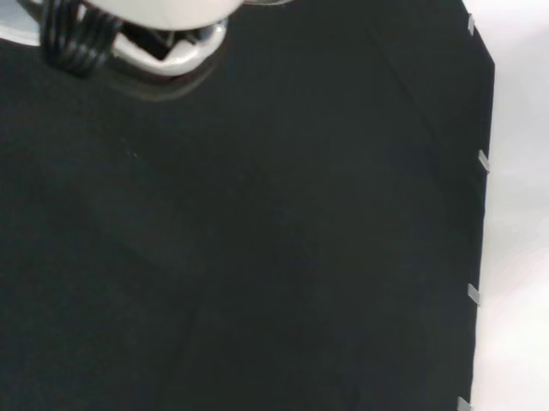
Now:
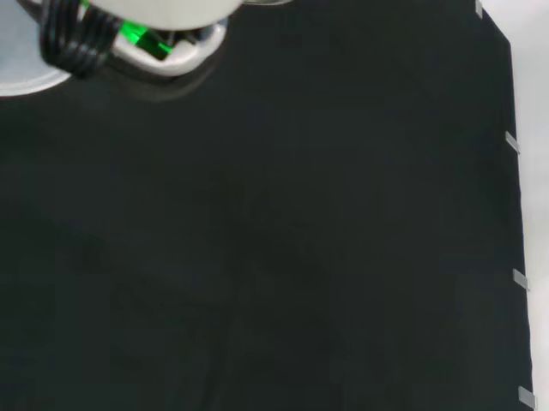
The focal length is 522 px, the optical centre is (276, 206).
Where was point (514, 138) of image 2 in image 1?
[486, 157]
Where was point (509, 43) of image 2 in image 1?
[493, 63]
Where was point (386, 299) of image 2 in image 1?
[349, 298]
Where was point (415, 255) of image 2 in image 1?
[382, 259]
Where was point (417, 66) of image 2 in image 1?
[408, 74]
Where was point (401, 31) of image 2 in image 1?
[398, 36]
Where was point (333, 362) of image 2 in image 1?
[292, 354]
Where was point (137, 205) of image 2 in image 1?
[122, 173]
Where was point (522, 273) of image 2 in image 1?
[476, 288]
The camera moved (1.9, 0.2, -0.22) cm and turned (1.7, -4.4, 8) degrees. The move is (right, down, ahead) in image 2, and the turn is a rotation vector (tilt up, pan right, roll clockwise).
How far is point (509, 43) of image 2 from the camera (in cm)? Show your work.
Match in image 1: (493, 63)
Lens distortion: small
Without the rotation = (493, 63) rotated by (-1.7, 4.4, -8) degrees = (518, 43)
Shift in x = 518 - 509 = 9 px, too small to triangulate
Depth ~ 97.7 cm
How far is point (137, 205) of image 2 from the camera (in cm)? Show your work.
Match in image 1: (122, 173)
Lens distortion: small
Without the rotation = (122, 173) rotated by (-1.7, 4.4, -8) degrees = (163, 208)
Shift in x = 163 - 137 = 26 px
Pixels from centre = 163 - 276 = -113 px
Depth = (focal length * move right - pixels from centre * move ahead) / shift = (522 * 1.9 - (-113) * (-0.22)) / 26 = (991.8 - 24.86) / 26 = 966.94 / 26 = 37.2 cm
